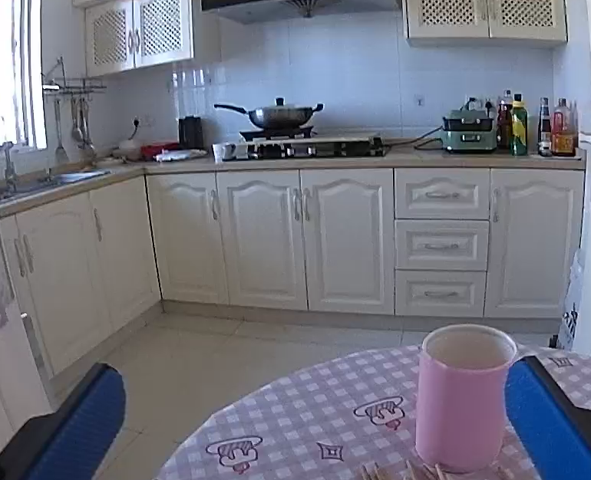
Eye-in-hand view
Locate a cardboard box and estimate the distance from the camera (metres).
No cardboard box in view.
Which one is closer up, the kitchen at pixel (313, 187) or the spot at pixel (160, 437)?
spot at pixel (160, 437)
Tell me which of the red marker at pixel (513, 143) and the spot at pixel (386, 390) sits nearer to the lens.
No red marker in view.
